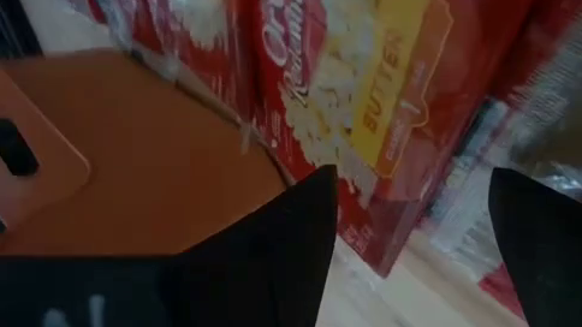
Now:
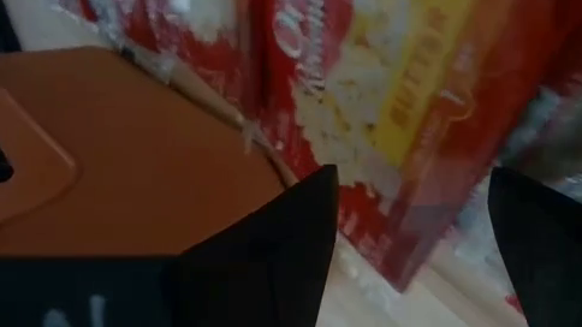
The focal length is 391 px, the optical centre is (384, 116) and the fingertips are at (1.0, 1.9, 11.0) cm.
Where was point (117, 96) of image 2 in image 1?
[127, 96]
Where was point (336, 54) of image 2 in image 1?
[315, 65]
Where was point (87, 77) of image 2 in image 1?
[100, 79]
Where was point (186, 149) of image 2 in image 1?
[191, 144]
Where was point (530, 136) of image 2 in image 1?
[484, 141]
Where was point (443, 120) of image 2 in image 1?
[406, 127]
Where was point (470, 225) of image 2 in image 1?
[441, 218]
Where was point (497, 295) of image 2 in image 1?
[470, 279]
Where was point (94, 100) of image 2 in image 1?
[107, 100]
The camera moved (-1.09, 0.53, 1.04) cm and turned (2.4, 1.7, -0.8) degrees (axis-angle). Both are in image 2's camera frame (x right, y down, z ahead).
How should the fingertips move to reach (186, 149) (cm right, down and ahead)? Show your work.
Match in image 1: (191, 144)
Lens distortion: small
Without the rotation = (191, 144) rotated by (-2.4, -1.7, 0.8) degrees = (175, 158)
Shift in x = 175 - 186 = -11 px
Pixels from centre = 175 - 384 = -209 px
Depth = (focal length * move right - pixels from centre * move ahead) / shift = (391 * (-1.09) - (-209) * 1.04) / (-11) = (-426.19 - (-217.36)) / (-11) = -208.83 / (-11) = 19.0 cm
Right of the camera = (x - centre x) * depth / focal length = (186 - 384) * 19.0 / 391 = -9.6 cm
Down from the camera = (y - centre y) * depth / focal length = (149 - 116) * 19.0 / 391 = 1.6 cm
Offset = (right, down, depth) - fingertips = (-9.6, 1.6, 19.0) - (1.0, 1.9, 11.0) = (-10.6, -0.3, 8.0) cm
Is that point where the fingertips would close? no
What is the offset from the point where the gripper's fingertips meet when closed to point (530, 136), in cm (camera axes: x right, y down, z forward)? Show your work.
Match in image 1: (484, 141)
Lens distortion: small
Without the rotation = (484, 141) rotated by (-2.4, -1.7, 0.8) degrees = (472, 159)
Shift in x = 472 - 530 = -58 px
Pixels from centre = 472 - 384 = 88 px
Depth = (focal length * move right - pixels from centre * move ahead) / shift = (391 * (-1.09) - 88 * 1.04) / (-58) = (-426.19 - 91.52) / (-58) = -517.71 / (-58) = 8.9 cm
Right of the camera = (x - centre x) * depth / focal length = (530 - 384) * 8.9 / 391 = 3.3 cm
Down from the camera = (y - centre y) * depth / focal length = (136 - 116) * 8.9 / 391 = 0.5 cm
Offset = (right, down, depth) - fingertips = (3.3, 0.5, 8.9) - (1.0, 1.9, 11.0) = (2.3, -1.4, -2.1) cm
Is that point where the fingertips would close? no
